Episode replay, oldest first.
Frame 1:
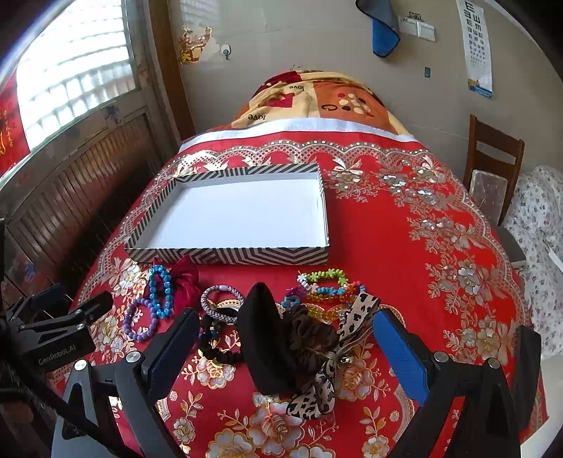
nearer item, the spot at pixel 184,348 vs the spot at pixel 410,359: the spot at pixel 410,359
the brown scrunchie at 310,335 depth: 0.200 metres
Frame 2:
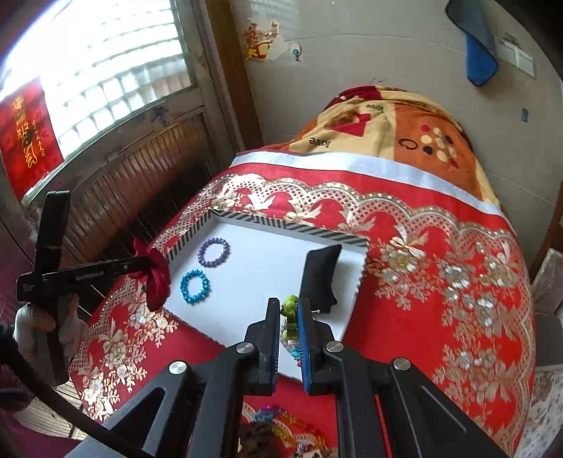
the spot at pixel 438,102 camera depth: 0.415 metres
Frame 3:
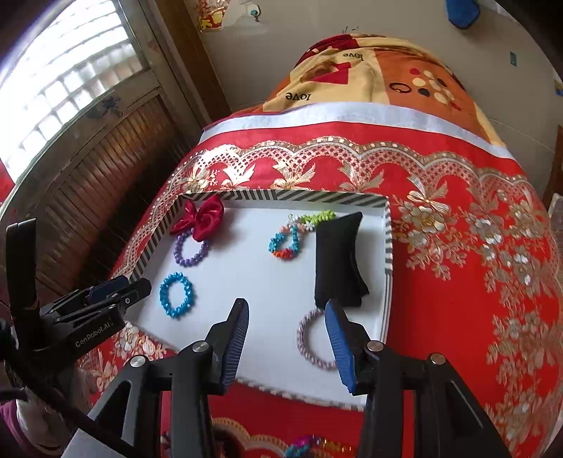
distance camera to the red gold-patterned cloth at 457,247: 0.209 metres
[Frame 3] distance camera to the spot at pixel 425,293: 0.195 metres
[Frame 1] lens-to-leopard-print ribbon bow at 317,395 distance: 0.142 metres
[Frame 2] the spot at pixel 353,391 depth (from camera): 0.050 metres
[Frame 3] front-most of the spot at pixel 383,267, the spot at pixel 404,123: the spot at pixel 383,267
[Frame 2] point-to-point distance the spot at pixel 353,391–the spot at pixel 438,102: 0.758 metres
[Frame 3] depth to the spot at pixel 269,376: 0.188 metres
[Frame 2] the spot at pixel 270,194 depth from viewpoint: 0.469 metres
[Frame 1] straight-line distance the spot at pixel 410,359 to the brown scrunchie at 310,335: 0.139 metres
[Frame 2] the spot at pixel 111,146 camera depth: 0.377 metres
